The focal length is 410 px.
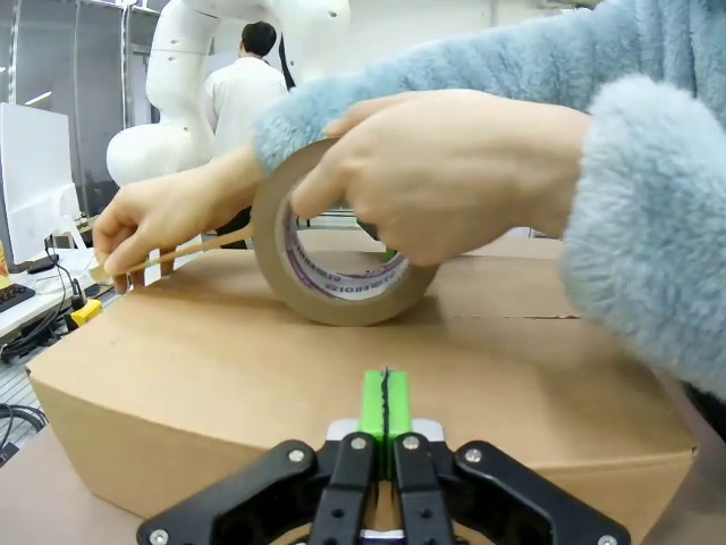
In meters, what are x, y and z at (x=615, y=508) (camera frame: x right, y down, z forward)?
(0.110, 0.098, 0.133)

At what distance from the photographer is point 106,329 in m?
0.23

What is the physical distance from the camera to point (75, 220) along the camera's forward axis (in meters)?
1.07

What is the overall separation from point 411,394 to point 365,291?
81 millimetres

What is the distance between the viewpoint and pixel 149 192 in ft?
0.91

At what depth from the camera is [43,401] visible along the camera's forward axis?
0.18 meters

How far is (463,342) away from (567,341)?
0.06 m

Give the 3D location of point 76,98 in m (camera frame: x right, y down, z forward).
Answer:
(-2.218, -1.429, 2.331)

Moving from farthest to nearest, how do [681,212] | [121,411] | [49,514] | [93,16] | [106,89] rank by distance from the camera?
[106,89], [93,16], [49,514], [121,411], [681,212]

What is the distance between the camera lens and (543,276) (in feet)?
0.99

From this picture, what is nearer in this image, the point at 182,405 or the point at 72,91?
the point at 182,405

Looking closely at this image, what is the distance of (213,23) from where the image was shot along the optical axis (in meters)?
0.56

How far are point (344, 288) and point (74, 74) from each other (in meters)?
3.37

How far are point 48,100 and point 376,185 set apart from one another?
10.530 ft

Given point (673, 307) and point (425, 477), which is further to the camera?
point (673, 307)

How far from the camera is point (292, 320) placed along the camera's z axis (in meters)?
0.24

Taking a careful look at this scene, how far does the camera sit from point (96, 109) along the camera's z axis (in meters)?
2.59
